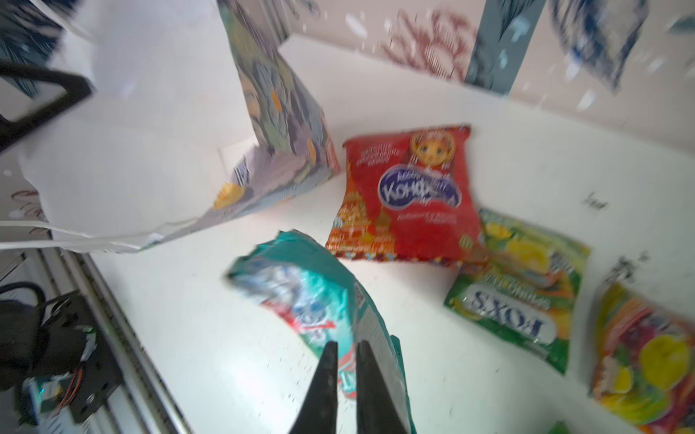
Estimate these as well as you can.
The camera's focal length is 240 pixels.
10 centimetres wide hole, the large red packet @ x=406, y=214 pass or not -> No
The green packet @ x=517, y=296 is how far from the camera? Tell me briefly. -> Looks like 29.3 centimetres.
